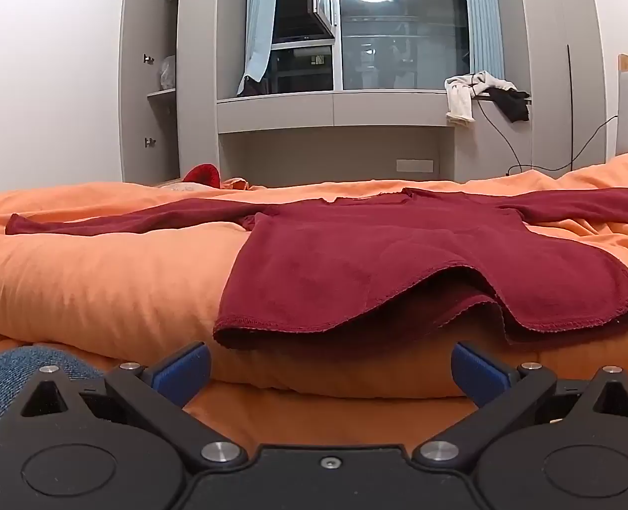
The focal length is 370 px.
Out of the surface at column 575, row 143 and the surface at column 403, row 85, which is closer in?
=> surface at column 575, row 143
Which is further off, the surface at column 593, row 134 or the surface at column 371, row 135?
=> surface at column 371, row 135
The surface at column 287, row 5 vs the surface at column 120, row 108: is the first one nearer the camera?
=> No.
